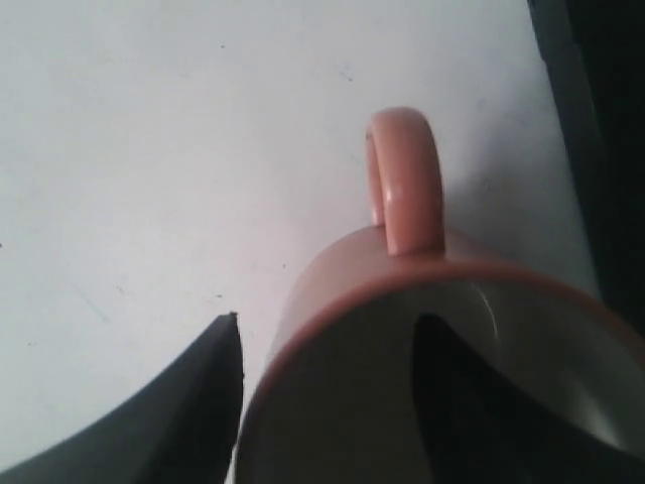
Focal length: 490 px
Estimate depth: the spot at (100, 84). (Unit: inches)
It's 6.5 in away.
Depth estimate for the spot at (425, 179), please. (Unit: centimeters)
Depth: 9.3 cm.
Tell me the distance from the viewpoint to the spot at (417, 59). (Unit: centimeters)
16.1 cm or so.
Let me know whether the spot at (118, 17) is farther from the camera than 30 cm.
no
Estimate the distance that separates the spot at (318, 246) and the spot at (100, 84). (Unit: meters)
0.090 m
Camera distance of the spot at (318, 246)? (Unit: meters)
Roughly 0.164 m from the viewpoint.
